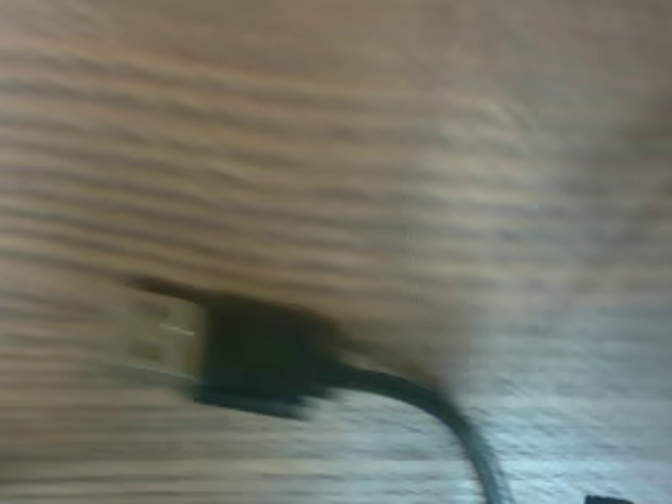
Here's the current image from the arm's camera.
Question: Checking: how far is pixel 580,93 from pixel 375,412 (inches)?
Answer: It comes to 2.3 in.

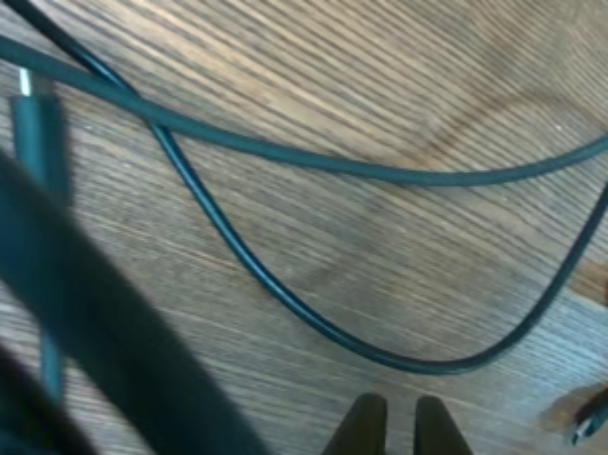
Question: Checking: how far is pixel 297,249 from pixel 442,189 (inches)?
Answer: It comes to 1.9 in.

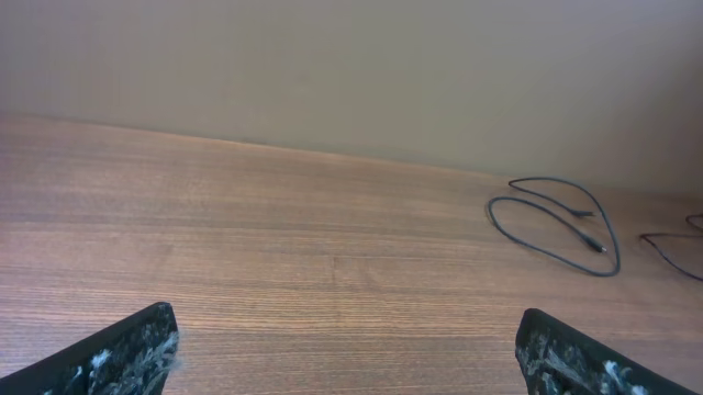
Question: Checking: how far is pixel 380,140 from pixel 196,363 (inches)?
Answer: It comes to 18.9 in.

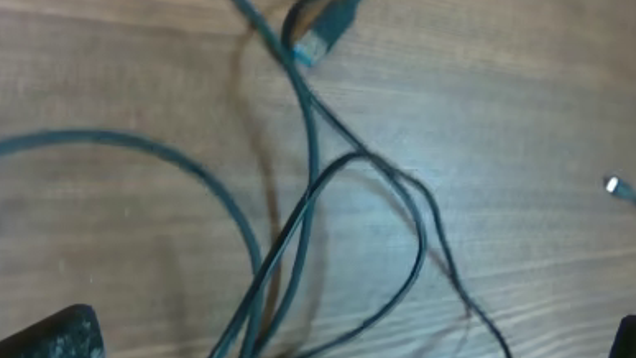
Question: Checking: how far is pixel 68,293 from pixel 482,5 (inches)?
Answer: It comes to 9.8 in.

